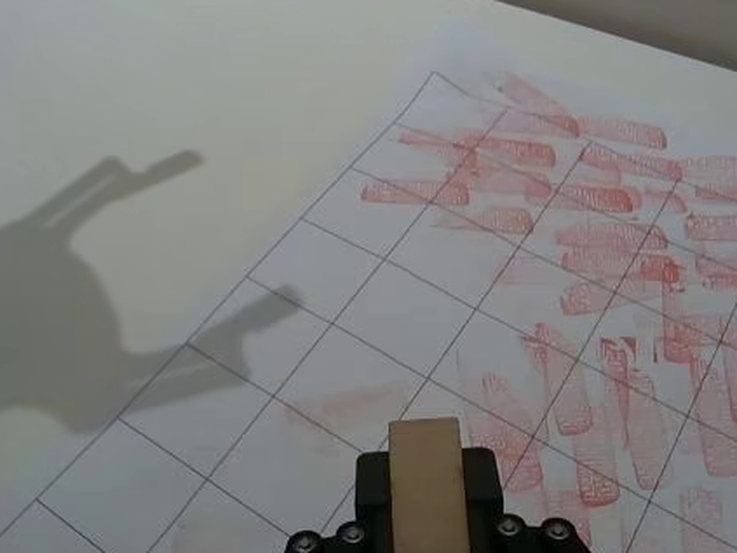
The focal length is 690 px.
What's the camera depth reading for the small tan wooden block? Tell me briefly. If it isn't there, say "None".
Its depth is about 150 millimetres.

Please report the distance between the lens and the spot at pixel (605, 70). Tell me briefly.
304 millimetres or so.

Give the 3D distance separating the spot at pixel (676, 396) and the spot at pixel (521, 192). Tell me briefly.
Roughly 97 millimetres in a straight line.

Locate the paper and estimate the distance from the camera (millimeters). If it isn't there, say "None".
(373, 313), 244 millimetres

